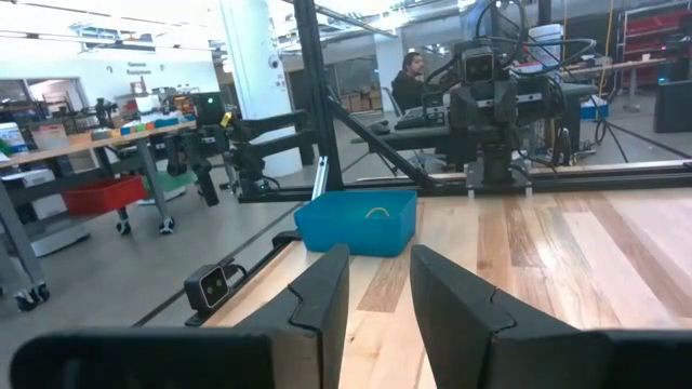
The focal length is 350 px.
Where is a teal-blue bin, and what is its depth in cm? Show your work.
Pixel: (363, 219)
Edge pixels: (296, 224), (415, 224)
Apparent size = 415 − 296 = 119 px
Actual size ≈ 19.1 cm
Distance from the camera = focal length × actual size ÷ apparent size = 350 × 19.1 ÷ 119 = 56.2 cm
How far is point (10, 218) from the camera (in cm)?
225.4
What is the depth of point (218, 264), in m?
0.48
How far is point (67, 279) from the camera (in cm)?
266.4
